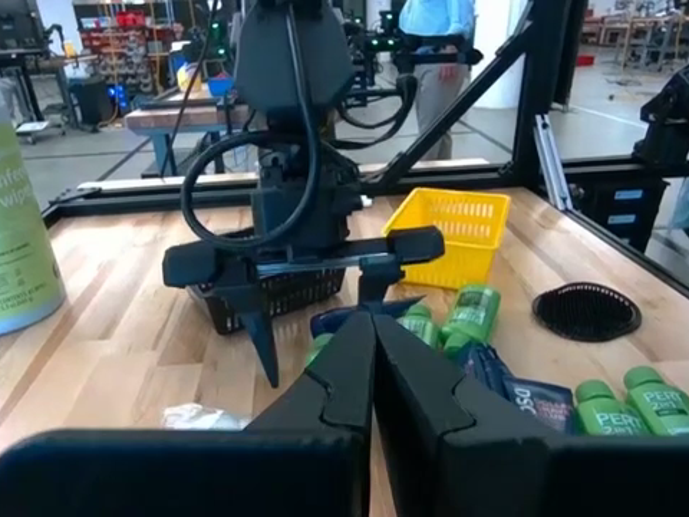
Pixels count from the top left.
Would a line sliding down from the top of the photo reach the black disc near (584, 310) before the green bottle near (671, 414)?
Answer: Yes
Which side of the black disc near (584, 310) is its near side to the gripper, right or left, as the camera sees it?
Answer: Left
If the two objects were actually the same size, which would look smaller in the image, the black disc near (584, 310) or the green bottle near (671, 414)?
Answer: The black disc
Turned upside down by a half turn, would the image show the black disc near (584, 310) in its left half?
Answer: Yes
